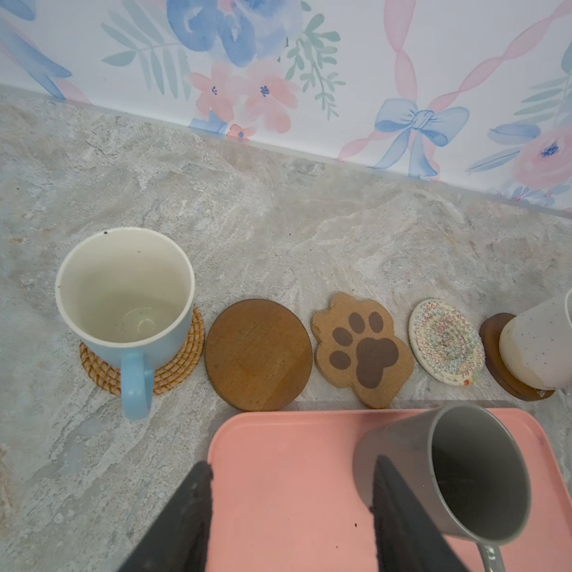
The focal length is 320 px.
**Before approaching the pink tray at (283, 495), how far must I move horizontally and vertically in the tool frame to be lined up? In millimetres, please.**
1 mm left / 182 mm down

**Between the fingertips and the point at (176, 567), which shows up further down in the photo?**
the point at (176, 567)

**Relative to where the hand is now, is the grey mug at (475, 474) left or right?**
right

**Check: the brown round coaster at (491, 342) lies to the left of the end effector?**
no

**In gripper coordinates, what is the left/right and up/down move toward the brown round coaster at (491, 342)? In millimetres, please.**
266 mm right / 148 mm down

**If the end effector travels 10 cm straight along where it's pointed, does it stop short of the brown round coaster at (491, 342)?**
yes

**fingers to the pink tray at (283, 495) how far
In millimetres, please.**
214 mm

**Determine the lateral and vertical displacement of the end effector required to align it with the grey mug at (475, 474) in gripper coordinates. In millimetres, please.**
153 mm right / 149 mm down

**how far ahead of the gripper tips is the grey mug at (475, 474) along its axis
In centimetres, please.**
10.6 cm

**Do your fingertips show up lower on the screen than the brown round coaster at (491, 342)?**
yes

